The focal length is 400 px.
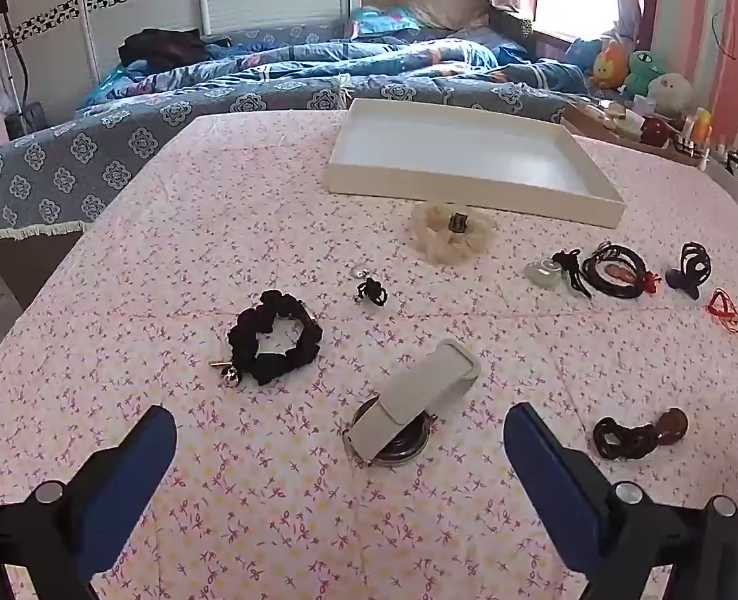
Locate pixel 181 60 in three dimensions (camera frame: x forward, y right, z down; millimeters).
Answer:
(1738, -1001, -1319)

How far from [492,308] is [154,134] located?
881mm

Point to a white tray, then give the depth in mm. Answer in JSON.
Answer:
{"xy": [474, 189], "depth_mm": 383}

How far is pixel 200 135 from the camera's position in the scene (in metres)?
0.532

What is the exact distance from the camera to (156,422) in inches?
3.64

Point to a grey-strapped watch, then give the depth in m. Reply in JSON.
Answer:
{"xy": [413, 403], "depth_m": 0.198}

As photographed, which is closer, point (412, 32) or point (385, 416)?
point (385, 416)

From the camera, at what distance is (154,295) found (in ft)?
0.950

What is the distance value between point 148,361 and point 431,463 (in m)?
0.197

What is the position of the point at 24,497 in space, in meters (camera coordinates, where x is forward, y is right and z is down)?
(0.156, -0.210, 0.125)

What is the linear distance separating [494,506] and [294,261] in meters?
0.237

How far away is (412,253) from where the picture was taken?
33.8cm

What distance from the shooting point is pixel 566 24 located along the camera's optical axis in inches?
65.45

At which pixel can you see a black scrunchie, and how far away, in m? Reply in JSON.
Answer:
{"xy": [273, 341], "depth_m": 0.265}

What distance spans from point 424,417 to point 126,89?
198.7 cm

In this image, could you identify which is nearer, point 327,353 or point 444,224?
point 327,353

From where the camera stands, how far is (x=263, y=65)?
140.9 centimetres

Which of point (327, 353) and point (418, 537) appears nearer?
point (418, 537)

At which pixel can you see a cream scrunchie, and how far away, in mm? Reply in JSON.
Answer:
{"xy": [452, 231], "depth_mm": 345}

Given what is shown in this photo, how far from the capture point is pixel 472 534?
178mm

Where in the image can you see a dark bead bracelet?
(637, 436)

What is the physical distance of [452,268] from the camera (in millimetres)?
328
